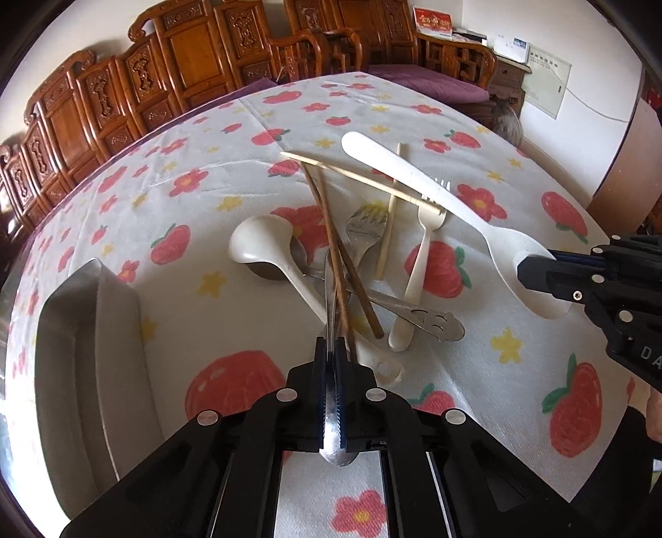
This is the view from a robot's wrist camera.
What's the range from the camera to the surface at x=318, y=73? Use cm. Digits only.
53.8
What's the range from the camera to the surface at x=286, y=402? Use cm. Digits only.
7.5
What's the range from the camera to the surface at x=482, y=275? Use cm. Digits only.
17.0
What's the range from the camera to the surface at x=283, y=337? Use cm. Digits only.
15.9
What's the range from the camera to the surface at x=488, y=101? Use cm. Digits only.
72.7
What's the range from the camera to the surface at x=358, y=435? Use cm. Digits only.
6.6
